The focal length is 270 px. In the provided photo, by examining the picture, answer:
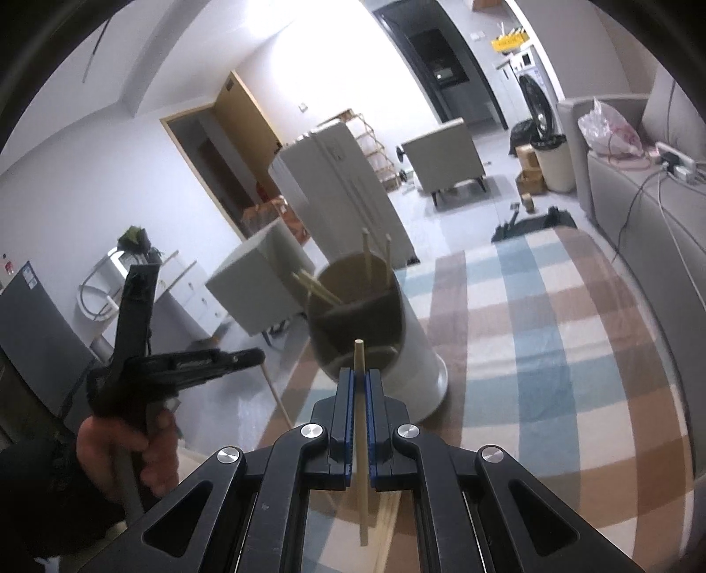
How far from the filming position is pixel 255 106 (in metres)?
2.022

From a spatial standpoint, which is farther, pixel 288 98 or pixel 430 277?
pixel 288 98

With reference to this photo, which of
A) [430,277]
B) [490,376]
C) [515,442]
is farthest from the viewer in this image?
[430,277]

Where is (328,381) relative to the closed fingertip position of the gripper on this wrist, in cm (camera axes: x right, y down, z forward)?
(-5.2, 8.6, 30.0)

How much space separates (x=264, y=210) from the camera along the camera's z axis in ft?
8.063

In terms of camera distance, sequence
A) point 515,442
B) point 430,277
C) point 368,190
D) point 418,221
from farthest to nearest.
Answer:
1. point 418,221
2. point 368,190
3. point 430,277
4. point 515,442

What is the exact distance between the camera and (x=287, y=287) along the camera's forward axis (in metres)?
1.176

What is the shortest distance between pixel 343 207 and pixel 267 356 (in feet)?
2.688

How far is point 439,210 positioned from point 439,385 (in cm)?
156.1

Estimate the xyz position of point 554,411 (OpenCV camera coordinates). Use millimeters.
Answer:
(201, 109, 213)

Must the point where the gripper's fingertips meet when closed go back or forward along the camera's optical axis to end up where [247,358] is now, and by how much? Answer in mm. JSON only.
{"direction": "forward", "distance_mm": 120}

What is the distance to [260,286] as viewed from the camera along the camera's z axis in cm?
115.0

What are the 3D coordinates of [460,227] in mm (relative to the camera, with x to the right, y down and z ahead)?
(530, -422, 1336)

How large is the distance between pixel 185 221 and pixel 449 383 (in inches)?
101.85

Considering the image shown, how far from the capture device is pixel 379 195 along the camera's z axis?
101.1 centimetres

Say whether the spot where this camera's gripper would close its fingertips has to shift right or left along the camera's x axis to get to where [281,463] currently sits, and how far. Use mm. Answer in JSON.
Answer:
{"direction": "left", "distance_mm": 23}

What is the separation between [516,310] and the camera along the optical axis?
33.9 cm

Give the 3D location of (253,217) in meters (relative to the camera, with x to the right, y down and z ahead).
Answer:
(-1.095, -0.915, 2.536)

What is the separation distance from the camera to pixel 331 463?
0.072m

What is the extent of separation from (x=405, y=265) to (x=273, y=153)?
2.211m

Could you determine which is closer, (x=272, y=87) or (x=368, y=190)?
(x=368, y=190)

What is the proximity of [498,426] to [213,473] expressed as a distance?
27.5 centimetres

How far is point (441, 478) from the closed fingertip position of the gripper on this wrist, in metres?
0.073

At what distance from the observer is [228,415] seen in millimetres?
1089

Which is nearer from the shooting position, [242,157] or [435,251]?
[435,251]

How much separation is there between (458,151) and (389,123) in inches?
52.42

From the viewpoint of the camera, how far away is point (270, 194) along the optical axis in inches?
120.72
